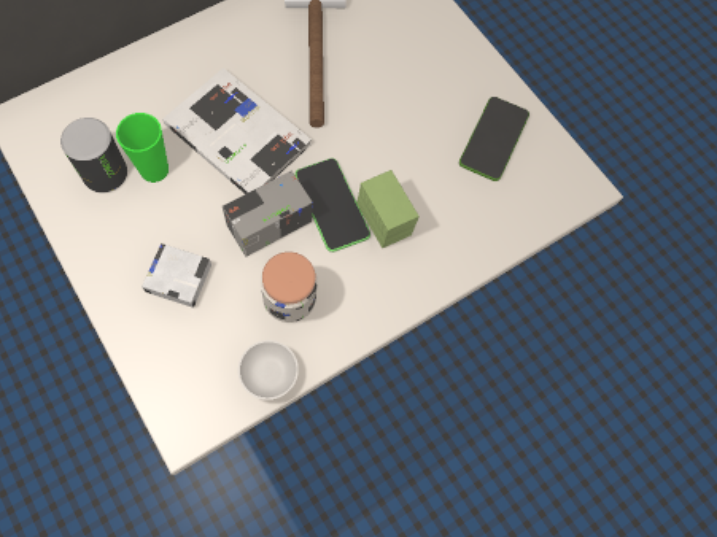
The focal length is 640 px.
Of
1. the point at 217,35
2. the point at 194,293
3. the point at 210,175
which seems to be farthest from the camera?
the point at 217,35

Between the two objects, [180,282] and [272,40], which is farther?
[272,40]

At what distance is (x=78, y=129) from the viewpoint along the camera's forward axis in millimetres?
935

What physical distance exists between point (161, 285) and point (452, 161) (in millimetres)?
518

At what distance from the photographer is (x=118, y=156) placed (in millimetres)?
980

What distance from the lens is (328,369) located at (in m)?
0.951

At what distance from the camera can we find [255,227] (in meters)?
0.945

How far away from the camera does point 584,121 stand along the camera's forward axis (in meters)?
2.234

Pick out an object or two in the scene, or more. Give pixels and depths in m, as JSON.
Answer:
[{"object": "phone", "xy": [333, 205], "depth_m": 1.039}, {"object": "book", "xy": [237, 132], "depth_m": 1.065}, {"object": "box", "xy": [177, 275], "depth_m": 0.953}, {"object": "can", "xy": [94, 154], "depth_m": 0.923}]

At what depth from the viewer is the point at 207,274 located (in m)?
0.983

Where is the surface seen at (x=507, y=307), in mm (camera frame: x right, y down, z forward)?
(445, 117, 1970)

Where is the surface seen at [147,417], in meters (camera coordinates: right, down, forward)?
(-0.304, 0.214, 0.902)

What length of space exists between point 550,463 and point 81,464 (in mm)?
1289

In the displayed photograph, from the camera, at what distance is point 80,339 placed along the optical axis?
1.816 metres

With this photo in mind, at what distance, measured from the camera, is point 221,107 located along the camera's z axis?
3.542 ft

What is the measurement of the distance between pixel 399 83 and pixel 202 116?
348mm

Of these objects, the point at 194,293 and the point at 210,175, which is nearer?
the point at 194,293

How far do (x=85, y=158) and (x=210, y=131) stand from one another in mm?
219
